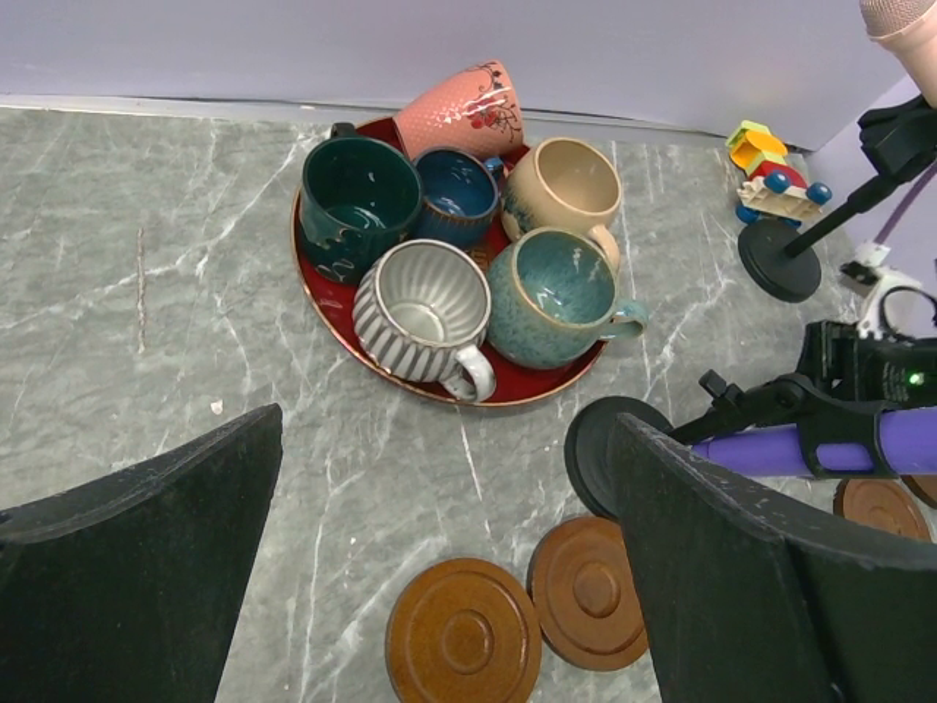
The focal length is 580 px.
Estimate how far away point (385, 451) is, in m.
0.432
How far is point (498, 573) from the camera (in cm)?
41.1
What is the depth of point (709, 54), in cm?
64.1
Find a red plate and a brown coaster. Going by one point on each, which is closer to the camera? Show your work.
Red plate: at (521, 387), depth ~ 47.9 cm
Brown coaster: at (463, 630), depth ~ 38.9 cm
Comparison: 38.9 < 47.9
Closer to the camera: brown coaster
